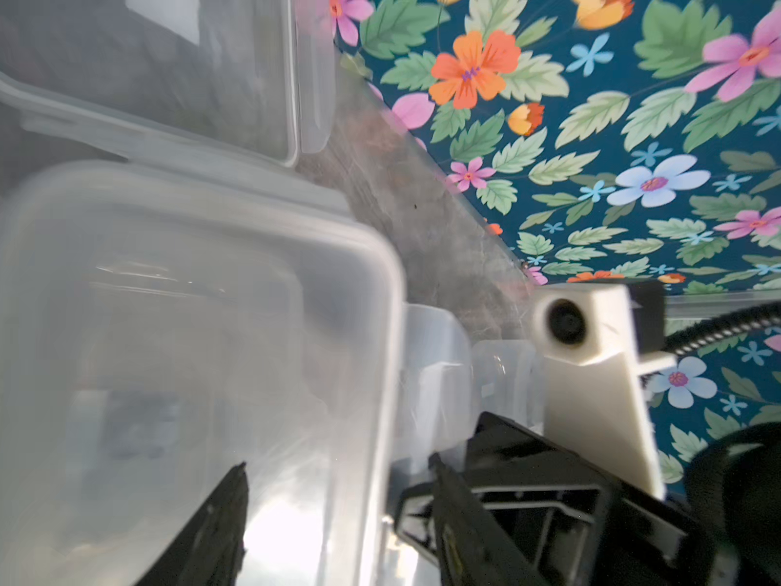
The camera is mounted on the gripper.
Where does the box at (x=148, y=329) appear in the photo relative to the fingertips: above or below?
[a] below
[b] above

[b] above

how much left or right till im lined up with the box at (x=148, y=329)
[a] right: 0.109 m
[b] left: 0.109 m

[b] left: 0.109 m

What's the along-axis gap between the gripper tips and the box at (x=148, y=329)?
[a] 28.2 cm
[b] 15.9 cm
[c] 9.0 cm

[c] 9.0 cm

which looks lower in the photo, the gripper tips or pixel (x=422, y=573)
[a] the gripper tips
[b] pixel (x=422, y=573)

[b] pixel (x=422, y=573)

